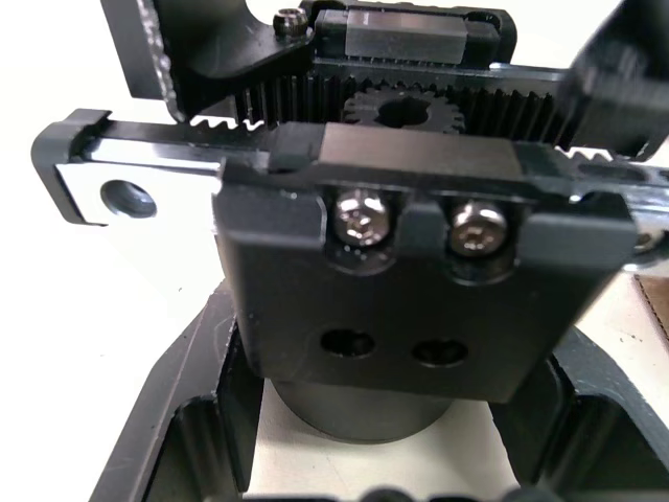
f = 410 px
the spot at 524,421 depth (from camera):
6.8 cm
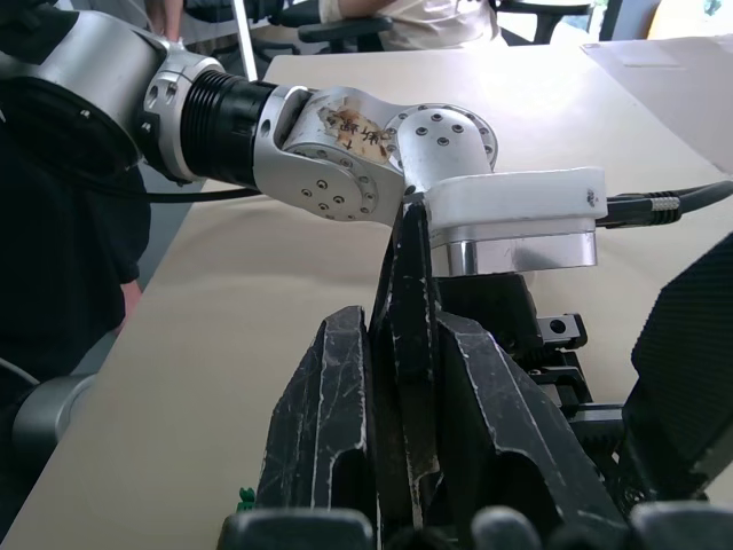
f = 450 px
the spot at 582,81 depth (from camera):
44.5 cm
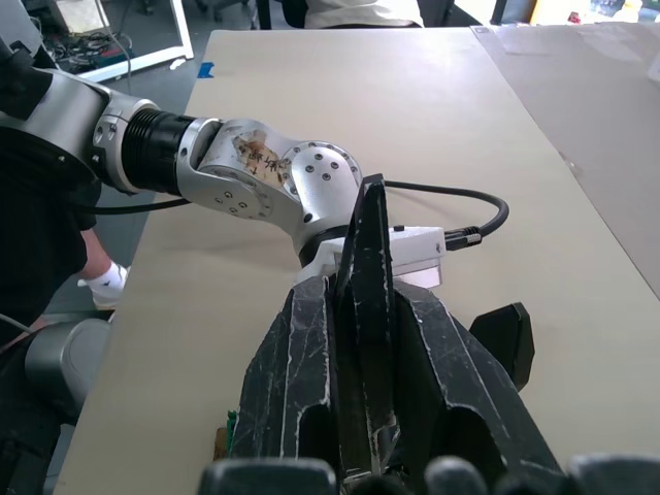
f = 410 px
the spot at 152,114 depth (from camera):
26.5 cm
